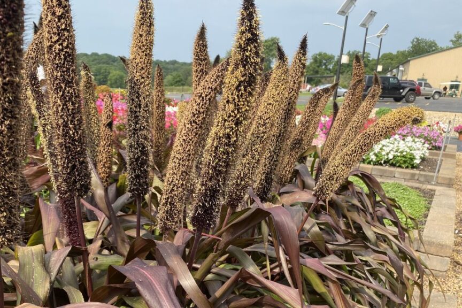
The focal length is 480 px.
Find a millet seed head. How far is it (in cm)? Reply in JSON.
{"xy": [188, 151], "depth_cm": 74.1}
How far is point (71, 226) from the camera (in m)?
0.756
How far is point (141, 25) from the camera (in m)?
0.776
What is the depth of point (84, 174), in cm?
71.6
